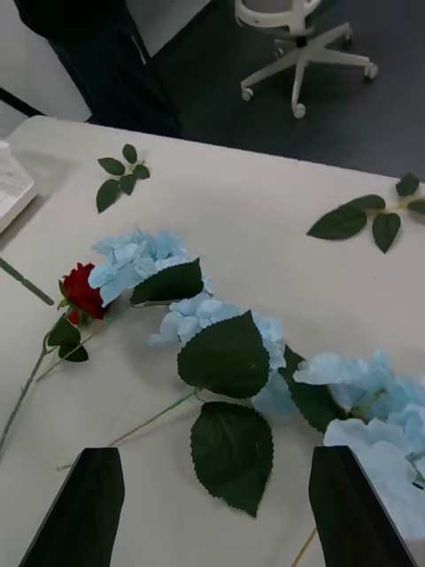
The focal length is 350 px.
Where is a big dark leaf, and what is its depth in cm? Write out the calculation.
Pixel: (235, 455)
Edge pixels: (215, 496), (245, 408)
Size in the image = √((245 − 215)² + (496 − 408)²) = 93 px
True size ≈ 8.7 cm
Distance from the camera = focal length × true size ÷ size in the image = 350 × 8.7 ÷ 93 = 32.7 cm
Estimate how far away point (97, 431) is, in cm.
42.6
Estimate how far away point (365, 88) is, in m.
1.70
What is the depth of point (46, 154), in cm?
86.3
